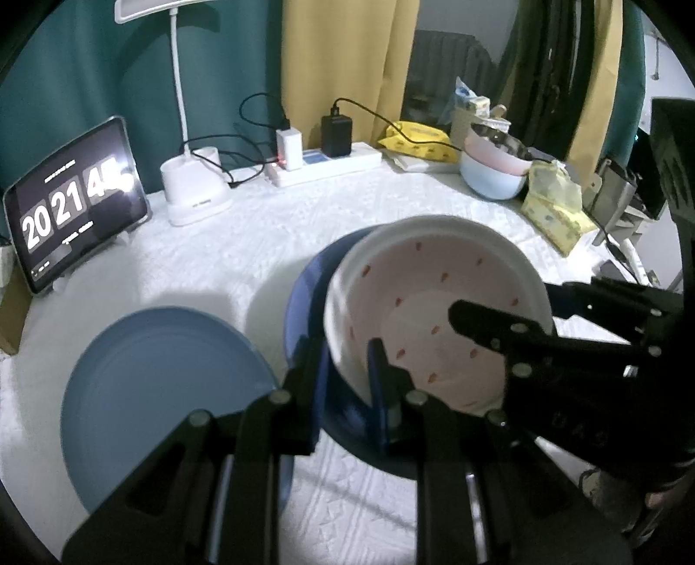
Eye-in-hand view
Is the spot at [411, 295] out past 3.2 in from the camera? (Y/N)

Y

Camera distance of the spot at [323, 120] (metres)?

0.368 m

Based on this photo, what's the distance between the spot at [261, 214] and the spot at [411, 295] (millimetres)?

239 mm

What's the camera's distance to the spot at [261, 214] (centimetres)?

33.1 cm

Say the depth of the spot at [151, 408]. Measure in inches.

5.9 in

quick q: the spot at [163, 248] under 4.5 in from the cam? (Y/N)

N

